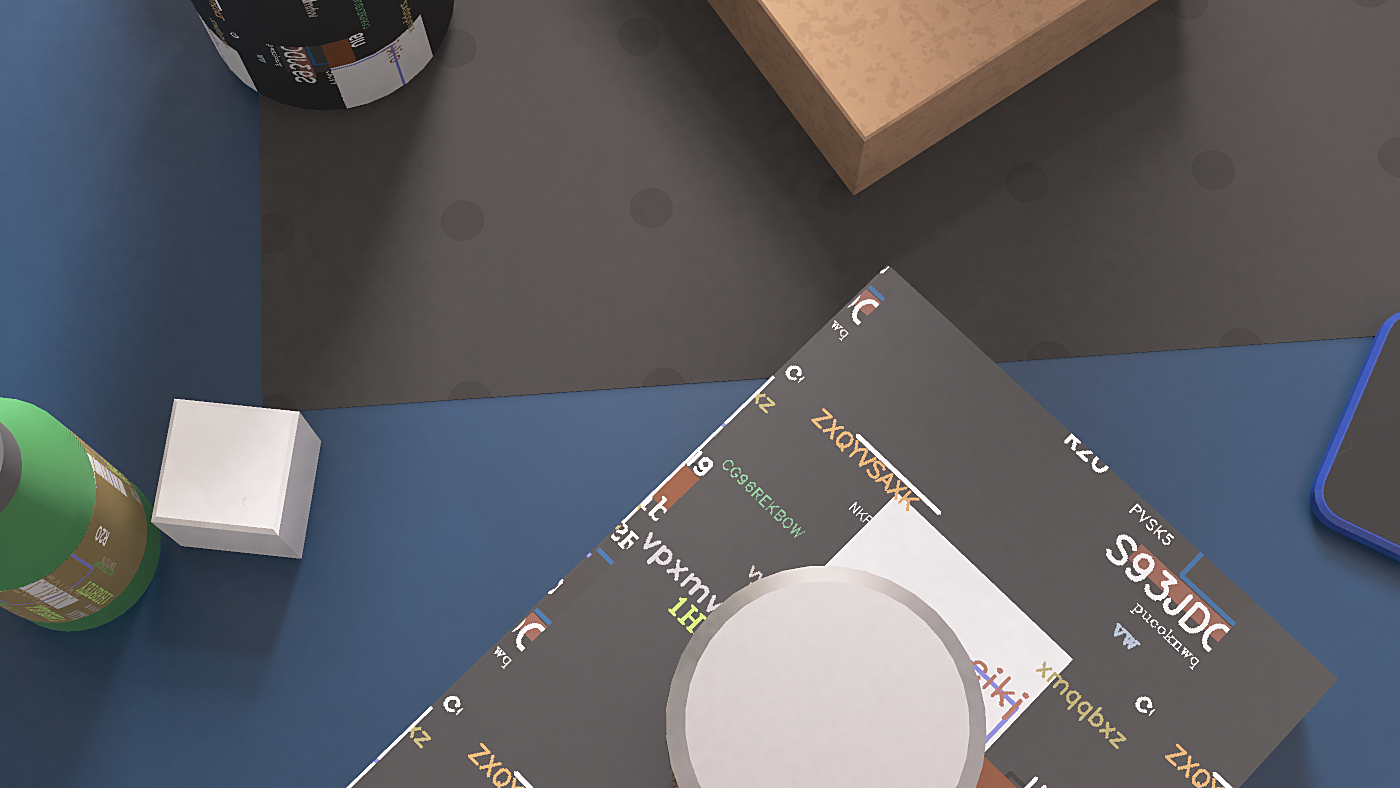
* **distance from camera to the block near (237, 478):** 53 cm
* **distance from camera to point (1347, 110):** 60 cm
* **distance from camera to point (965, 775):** 40 cm
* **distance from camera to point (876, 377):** 55 cm
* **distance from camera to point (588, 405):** 57 cm
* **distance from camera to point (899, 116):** 55 cm
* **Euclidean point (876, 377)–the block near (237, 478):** 18 cm
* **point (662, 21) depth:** 61 cm
